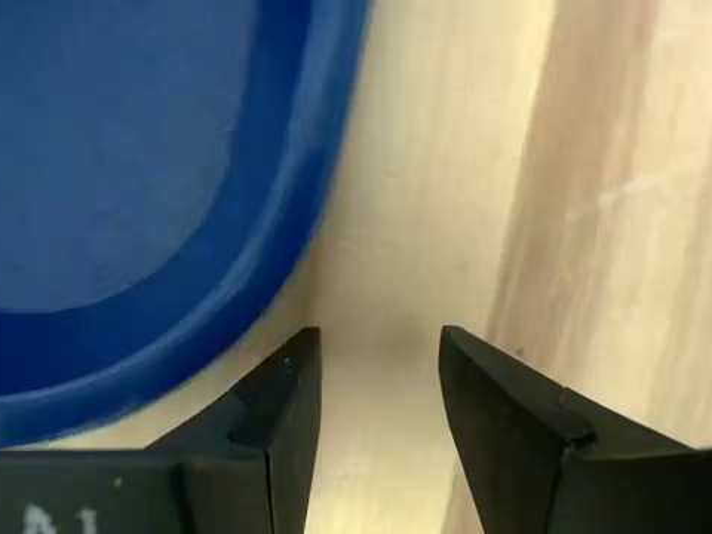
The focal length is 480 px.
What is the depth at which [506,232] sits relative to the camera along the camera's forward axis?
0.395 ft

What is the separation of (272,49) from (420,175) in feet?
0.144

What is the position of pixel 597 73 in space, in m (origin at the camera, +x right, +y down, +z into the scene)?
(0.059, -0.047, 0.120)

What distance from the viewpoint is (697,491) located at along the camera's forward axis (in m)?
0.040

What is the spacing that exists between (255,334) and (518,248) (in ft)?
0.223

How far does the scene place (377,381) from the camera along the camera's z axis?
0.119 metres

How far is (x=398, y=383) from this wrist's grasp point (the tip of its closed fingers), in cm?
1.5

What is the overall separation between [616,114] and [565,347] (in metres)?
0.060

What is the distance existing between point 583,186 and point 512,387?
0.069 metres

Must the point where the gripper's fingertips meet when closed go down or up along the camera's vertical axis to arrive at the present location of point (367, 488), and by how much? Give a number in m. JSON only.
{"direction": "down", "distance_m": 0.037}

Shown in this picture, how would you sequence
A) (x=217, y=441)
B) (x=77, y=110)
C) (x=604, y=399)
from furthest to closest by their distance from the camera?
(x=604, y=399), (x=77, y=110), (x=217, y=441)

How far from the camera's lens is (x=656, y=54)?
0.121 m

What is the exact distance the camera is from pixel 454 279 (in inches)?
4.71

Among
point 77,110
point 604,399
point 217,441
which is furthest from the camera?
point 604,399

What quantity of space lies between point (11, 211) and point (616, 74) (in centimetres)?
14.5

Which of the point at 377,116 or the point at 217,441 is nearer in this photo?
the point at 217,441

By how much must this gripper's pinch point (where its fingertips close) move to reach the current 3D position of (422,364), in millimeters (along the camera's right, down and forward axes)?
(11, 4, 11)

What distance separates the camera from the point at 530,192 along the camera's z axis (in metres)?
0.120

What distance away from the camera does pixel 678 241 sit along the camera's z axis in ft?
0.417

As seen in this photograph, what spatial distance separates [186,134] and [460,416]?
3.26 inches

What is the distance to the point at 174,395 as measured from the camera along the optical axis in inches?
4.36

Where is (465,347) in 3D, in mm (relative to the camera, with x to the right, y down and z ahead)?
(21, 16, 93)

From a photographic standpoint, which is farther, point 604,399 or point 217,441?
point 604,399

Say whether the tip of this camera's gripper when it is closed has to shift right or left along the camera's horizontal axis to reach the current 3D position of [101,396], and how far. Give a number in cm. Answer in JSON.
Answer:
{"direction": "left", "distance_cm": 5.8}

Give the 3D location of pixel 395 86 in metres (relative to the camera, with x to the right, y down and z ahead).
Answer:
(0.009, -0.042, 0.113)

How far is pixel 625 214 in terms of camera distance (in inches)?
4.90
